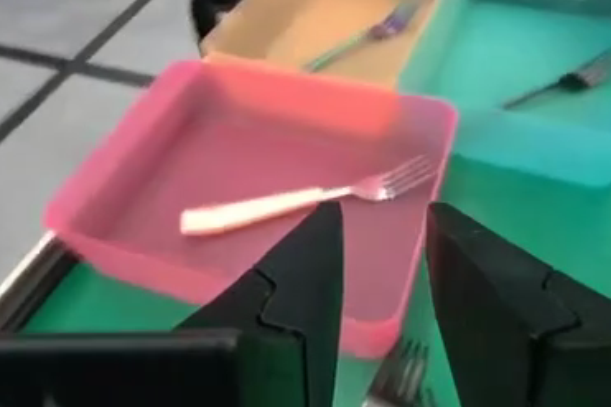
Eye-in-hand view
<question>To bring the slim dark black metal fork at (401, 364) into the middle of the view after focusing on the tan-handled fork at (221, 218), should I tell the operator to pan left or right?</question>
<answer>right</answer>
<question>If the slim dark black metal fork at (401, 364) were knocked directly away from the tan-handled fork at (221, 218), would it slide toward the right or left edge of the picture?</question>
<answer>right</answer>
